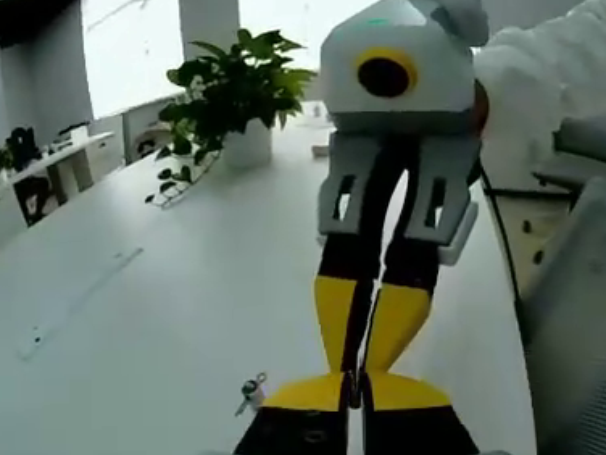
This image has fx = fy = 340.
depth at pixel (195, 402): 10.8 in
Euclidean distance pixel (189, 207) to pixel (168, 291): 11.8 in
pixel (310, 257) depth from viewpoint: 18.2 in
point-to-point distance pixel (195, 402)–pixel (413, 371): 7.8 in
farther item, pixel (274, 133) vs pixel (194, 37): Pixel (194, 37)
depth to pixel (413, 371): 10.6 in
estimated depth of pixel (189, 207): 27.7 in
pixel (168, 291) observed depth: 17.2 in
